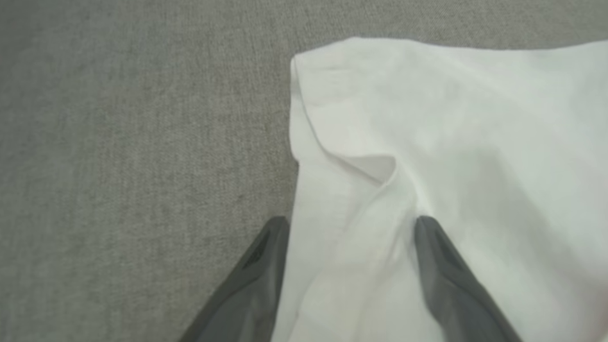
The depth gap between the surface at x=247, y=264 and the farther surface at x=429, y=117 is 0.030m.
From the surface at x=359, y=101 to the surface at x=247, y=264 it is 0.072m.
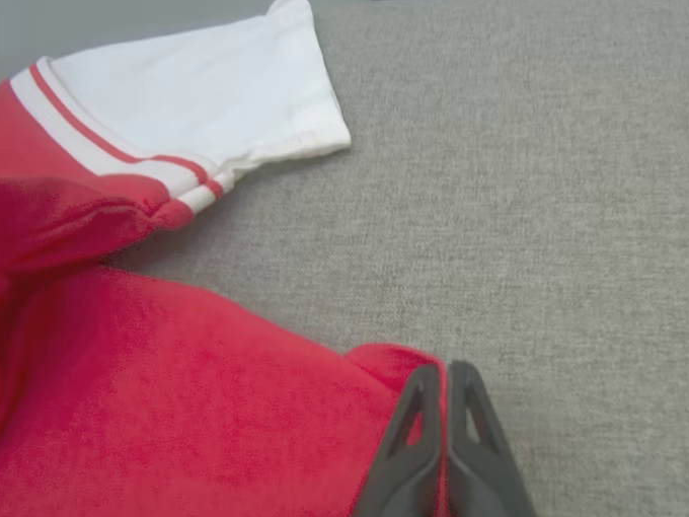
From the garment at x=89, y=434 to the surface at x=335, y=196 it is 0.093m.
